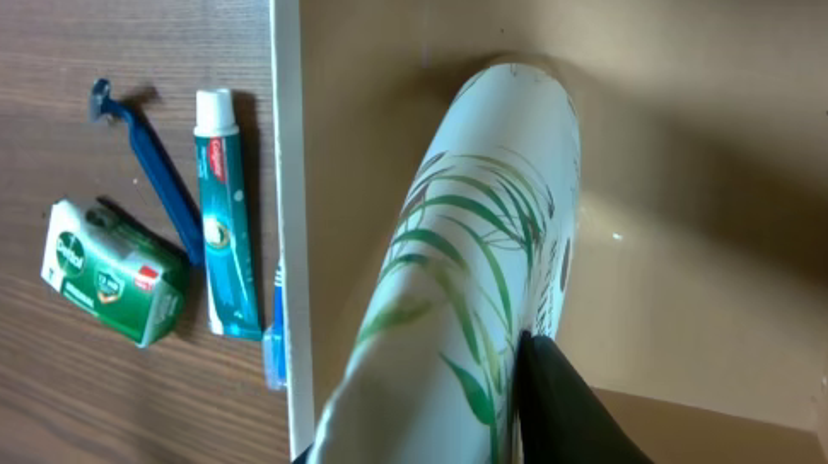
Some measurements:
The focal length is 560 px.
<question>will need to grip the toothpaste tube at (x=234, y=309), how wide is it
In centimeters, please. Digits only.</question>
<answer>2.3</answer>
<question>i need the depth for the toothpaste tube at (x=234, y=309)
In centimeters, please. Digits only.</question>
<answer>31.2</answer>
